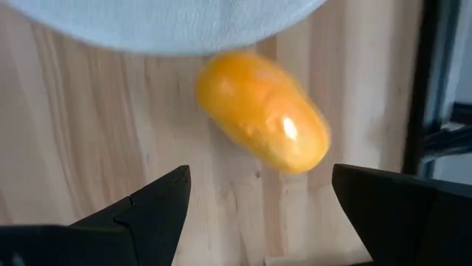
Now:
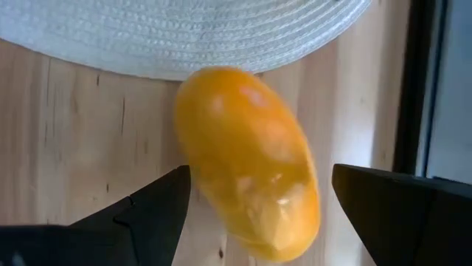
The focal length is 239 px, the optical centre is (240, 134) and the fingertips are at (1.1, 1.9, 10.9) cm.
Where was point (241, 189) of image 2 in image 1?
[251, 133]
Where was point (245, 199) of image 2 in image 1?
[256, 138]
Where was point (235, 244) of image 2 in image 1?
[268, 167]
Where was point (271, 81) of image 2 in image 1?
[282, 42]
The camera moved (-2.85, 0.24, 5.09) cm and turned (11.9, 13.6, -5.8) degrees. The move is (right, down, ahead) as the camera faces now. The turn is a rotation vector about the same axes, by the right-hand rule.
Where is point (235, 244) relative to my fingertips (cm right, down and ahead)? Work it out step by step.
Match in image 1: (268, 167)
Lens distortion: small
With the camera's turn undone = (268, 167) rotated by (-11.9, -13.6, 5.8) degrees = (205, 220)
Shift in x = 205 − 235 = -30 px
Pixels from centre = 205 − 240 = -35 px
Depth = (focal length × move right − pixels from centre × move ahead) / shift = (239 × (-2.85) − (-35) × 5.09) / (-30) = (-681.15 − (-178.15)) / (-30) = -503 / (-30) = 16.8 cm
Right of the camera = (x − centre x) × depth / focal length = (235 − 240) × 16.8 / 239 = -0.4 cm
Down from the camera = (y − centre y) × depth / focal length = (244 − 134) × 16.8 / 239 = 7.7 cm
From the fingertips = (right, down, depth) − fingertips = (-0.4, 7.7, 16.8) − (1.1, 1.9, 10.9) = (-1.5, 5.8, 5.9) cm
Is that point where the fingertips would close? no
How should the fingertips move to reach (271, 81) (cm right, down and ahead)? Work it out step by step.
Match in image 1: (282, 42)
Lens distortion: small
With the camera's turn undone = (282, 42) rotated by (-11.9, -13.6, 5.8) degrees = (230, 98)
Shift in x = 230 − 271 = -41 px
Pixels from centre = 230 − 240 = -10 px
Depth = (focal length × move right − pixels from centre × move ahead) / shift = (239 × (-2.85) − (-10) × 5.09) / (-41) = (-681.15 − (-50.9)) / (-41) = -630.25 / (-41) = 15.4 cm
Right of the camera = (x − centre x) × depth / focal length = (271 − 240) × 15.4 / 239 = 2.0 cm
Down from the camera = (y − centre y) × depth / focal length = (81 − 134) × 15.4 / 239 = -3.4 cm
From the fingertips = (right, down, depth) − fingertips = (2.0, -3.4, 15.4) − (1.1, 1.9, 10.9) = (0.9, -5.3, 4.5) cm
Is that point where the fingertips would close? no
